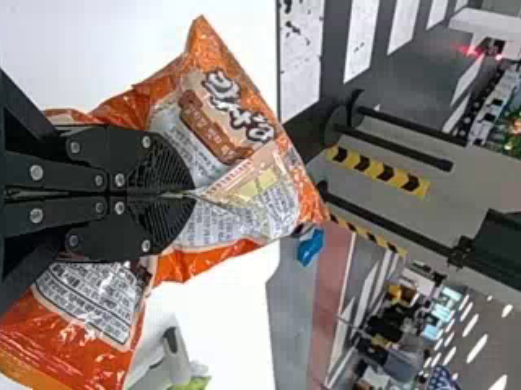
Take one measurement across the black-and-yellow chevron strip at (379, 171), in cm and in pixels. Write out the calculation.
True size: about 78.2 cm
Edge pixels: (327, 151), (427, 190)
Apparent size = sqrt((427 - 327)^2 + (190 - 151)^2) = 107 px
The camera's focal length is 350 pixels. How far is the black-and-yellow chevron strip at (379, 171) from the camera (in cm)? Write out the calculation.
Distance = focal length * true size / apparent size = 350 * 78.2 / 107 = 255.8 cm
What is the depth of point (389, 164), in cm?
263.3
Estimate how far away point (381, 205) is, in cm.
244.7
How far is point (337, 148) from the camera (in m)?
2.704
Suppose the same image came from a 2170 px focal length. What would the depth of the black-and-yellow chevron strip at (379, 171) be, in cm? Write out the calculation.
Distance = focal length * true size / apparent size = 2170 * 78.2 / 107 = 1585.9 cm
